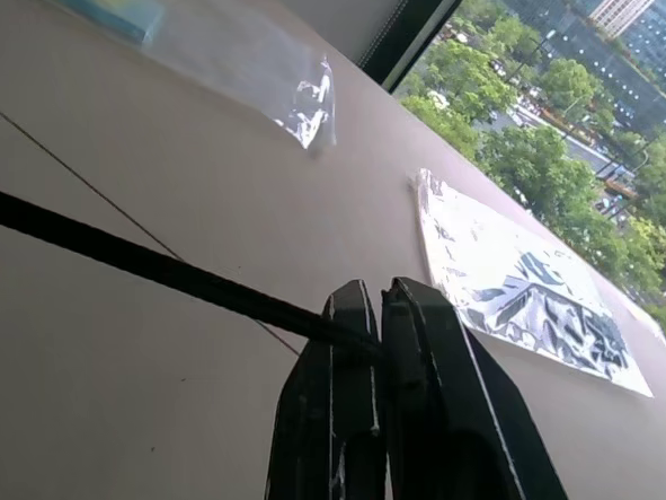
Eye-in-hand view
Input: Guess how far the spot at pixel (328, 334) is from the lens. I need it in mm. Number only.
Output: 71
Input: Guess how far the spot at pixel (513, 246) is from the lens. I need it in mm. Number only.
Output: 461
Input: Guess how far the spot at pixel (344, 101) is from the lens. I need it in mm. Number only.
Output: 455
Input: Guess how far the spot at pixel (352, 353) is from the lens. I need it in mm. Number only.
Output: 70
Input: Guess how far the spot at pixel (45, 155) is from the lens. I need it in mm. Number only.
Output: 214
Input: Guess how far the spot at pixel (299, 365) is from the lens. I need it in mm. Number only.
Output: 71
